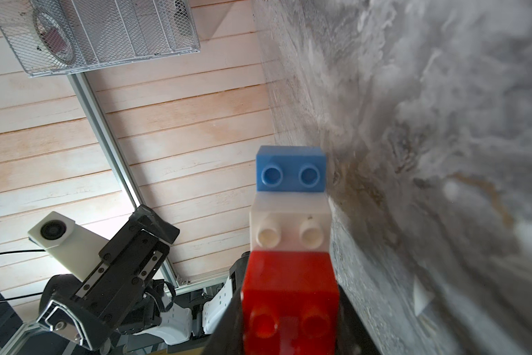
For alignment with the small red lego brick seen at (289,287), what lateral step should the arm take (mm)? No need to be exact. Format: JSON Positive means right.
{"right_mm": -1}
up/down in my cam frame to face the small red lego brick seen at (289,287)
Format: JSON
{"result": "up"}
